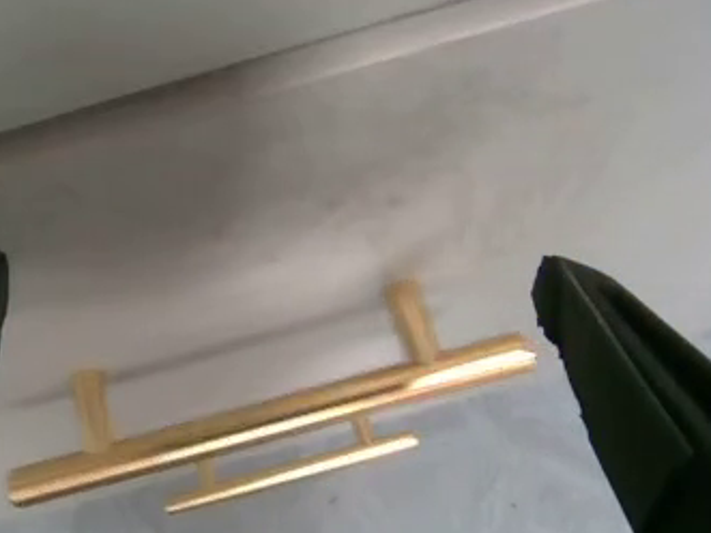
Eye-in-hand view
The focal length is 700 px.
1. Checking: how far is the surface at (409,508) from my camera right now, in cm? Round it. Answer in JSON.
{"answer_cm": 61}
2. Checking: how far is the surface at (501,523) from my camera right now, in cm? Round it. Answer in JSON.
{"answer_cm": 61}
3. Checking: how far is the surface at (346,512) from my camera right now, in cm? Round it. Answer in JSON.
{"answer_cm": 61}
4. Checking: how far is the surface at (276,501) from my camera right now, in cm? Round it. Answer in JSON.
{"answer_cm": 61}
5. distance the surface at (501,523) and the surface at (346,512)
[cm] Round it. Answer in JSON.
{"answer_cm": 13}
